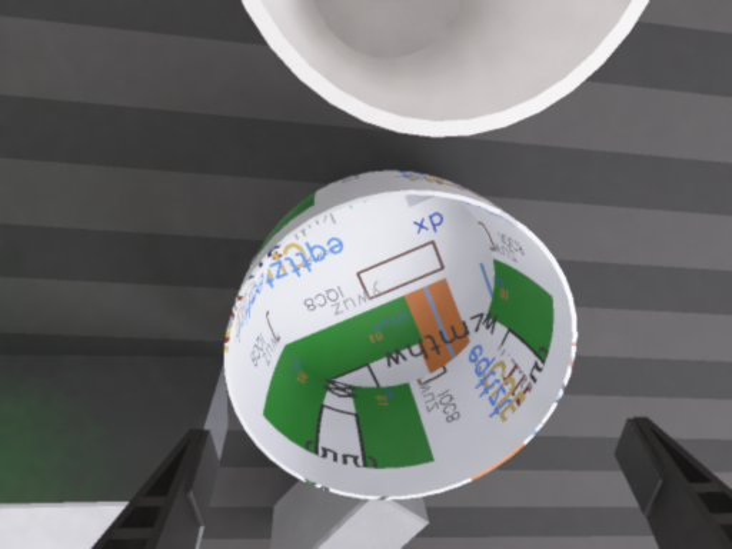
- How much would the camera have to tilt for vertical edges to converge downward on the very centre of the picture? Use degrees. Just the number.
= 23
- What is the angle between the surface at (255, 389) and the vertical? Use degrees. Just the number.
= 3
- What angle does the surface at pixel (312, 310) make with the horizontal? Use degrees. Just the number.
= 0
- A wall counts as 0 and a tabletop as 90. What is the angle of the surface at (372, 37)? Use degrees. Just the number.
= 90
